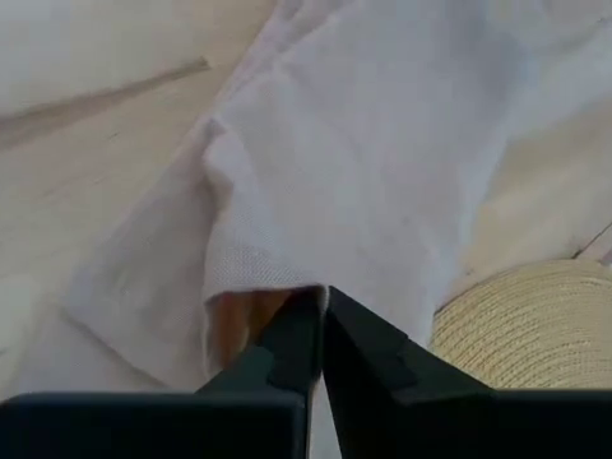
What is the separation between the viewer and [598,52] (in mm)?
290

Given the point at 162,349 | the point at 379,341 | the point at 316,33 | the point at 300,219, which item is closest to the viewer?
the point at 379,341

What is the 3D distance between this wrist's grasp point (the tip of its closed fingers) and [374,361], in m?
0.045

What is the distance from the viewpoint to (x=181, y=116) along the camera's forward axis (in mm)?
151

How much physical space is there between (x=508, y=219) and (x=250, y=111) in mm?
145

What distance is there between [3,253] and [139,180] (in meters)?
0.047

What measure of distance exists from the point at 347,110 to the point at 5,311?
147mm

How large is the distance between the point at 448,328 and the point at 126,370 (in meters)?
0.135

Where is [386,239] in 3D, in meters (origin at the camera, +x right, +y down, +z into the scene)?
(0.034, 0.004, 0.179)

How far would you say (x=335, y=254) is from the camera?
0.541 ft

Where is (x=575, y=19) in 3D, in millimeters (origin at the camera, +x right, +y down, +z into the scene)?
(177, -139, 285)

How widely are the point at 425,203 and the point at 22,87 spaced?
16.4cm

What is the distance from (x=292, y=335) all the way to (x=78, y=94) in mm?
118

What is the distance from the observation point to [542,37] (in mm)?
264

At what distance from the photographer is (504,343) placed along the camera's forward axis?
0.664 feet

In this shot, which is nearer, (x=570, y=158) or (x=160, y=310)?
(x=160, y=310)

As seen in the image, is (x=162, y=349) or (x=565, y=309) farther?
(x=565, y=309)

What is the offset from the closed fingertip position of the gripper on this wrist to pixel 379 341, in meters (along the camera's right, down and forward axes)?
(0.010, -0.001, -0.037)

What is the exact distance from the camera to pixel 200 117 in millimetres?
154

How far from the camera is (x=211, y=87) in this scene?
15.9 cm

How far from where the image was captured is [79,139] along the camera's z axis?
0.134 metres

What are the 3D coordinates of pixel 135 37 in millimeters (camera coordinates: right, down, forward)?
(-63, -71, 149)

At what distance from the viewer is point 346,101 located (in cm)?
18.2

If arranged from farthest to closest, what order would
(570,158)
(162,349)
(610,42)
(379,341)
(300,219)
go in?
(610,42)
(570,158)
(300,219)
(162,349)
(379,341)

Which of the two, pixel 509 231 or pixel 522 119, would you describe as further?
pixel 522 119

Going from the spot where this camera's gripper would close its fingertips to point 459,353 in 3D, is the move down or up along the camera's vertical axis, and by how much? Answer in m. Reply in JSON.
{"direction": "down", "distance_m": 0.036}

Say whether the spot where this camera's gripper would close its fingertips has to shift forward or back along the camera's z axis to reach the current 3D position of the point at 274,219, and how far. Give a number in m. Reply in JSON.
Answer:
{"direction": "forward", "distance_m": 0.043}
